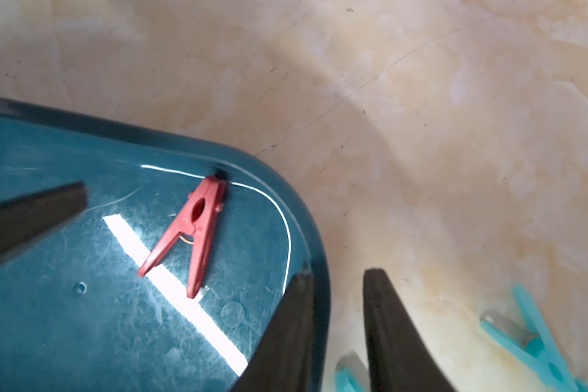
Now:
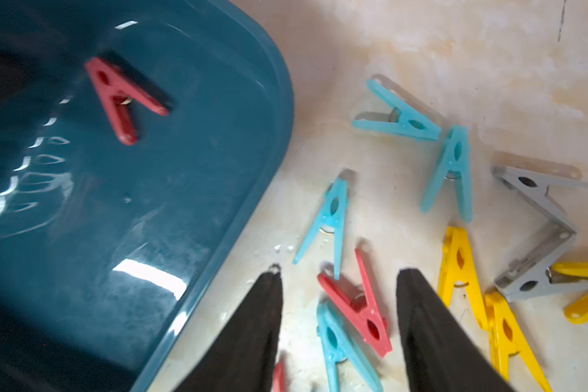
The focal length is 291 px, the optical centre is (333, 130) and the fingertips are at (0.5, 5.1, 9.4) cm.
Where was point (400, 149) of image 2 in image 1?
[515, 376]
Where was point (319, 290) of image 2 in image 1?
out of view
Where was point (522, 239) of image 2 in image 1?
out of view
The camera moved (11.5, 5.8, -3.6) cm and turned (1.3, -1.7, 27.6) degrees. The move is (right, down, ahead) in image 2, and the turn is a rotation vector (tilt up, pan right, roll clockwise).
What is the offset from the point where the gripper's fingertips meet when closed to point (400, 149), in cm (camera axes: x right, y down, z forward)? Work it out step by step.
In image 1: (515, 376)
Lens distortion: small
Without the rotation = (515, 376) rotated by (-1.3, 1.7, -27.6) degrees = (630, 274)
Parallax in x = 630 - 400 = 230 px
Pixels from centre = 630 - 333 = 297 px
Depth = (focal length * move right - pixels from centre * move ahead) / parallax = (291 * 11.5 - 297 * (-3.6)) / 230 = (3346.5 - (-1069.2)) / 230 = 4415.7 / 230 = 19.2 cm
Right of the camera = (x - centre x) * depth / focal length = (400 - 333) * 19.2 / 291 = 4.4 cm
Down from the camera = (y - centre y) * depth / focal length = (149 - 130) * 19.2 / 291 = 1.3 cm
Offset = (right, down, depth) - fingertips = (4.4, 1.3, 19.2) - (0.5, 5.1, 9.4) = (3.9, -3.8, 9.8) cm
Between the fingers? no
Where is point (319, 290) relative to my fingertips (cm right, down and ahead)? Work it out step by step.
In image 1: out of view, so can't triangulate
Estimated depth: about 18.7 cm
Right of the camera: about -0.8 cm
Down from the camera: about 9.6 cm
Offset = (right, down, depth) - fingertips = (-0.8, 9.6, 18.7) - (0.5, 5.1, 9.4) = (-1.3, 4.5, 9.3) cm
Between the fingers? no
